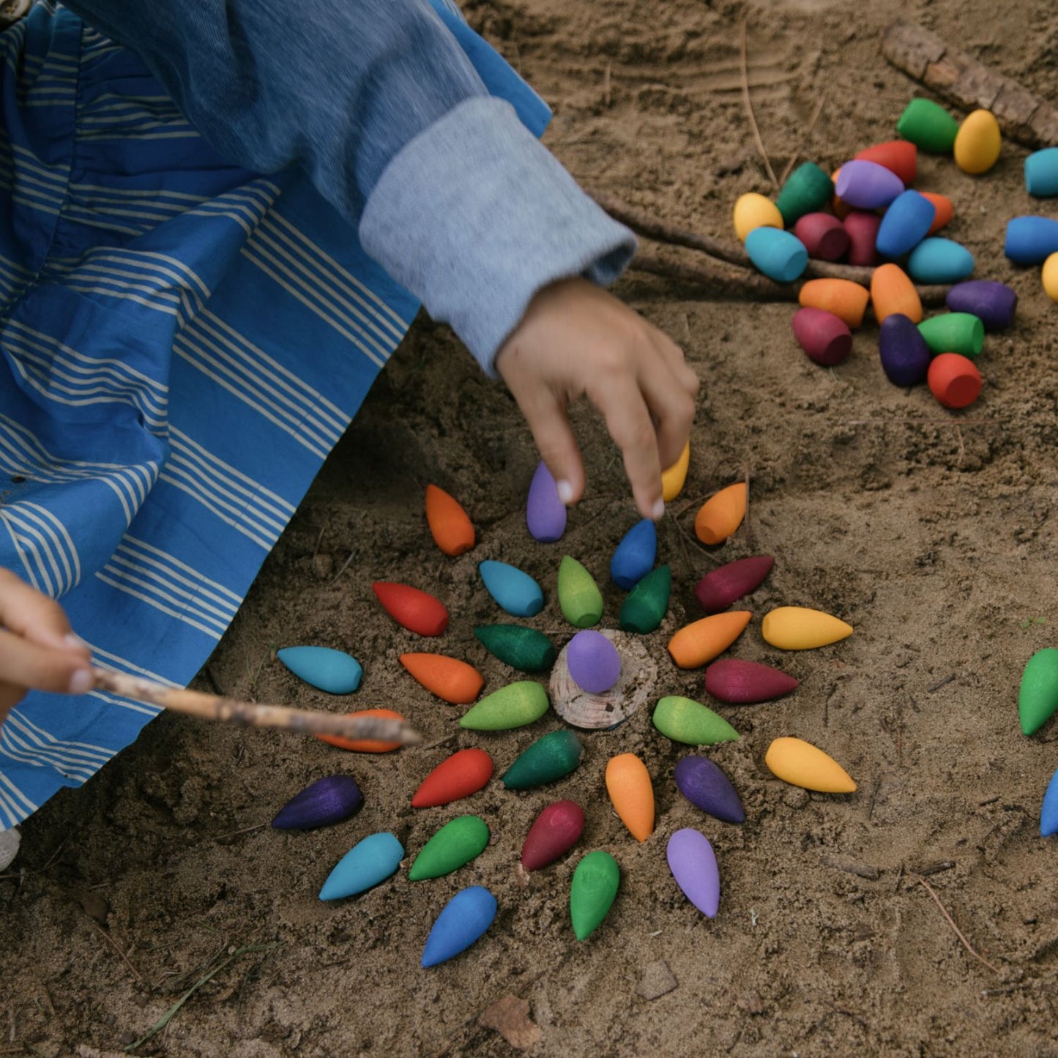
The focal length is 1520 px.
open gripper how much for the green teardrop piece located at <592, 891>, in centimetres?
Just about 1.7 centimeters.
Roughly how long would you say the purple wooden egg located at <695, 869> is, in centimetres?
Roughly 3.4 centimeters at its longest.
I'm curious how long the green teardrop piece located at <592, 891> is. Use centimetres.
About 3.4 centimeters, I think.
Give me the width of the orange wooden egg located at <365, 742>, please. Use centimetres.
It's about 1.8 centimeters across.
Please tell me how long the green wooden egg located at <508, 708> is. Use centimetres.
My estimate is 3.8 centimeters.
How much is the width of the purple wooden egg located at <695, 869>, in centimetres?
Looks like 1.7 centimeters.
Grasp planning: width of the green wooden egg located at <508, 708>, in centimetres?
Around 1.7 centimeters, I'd say.
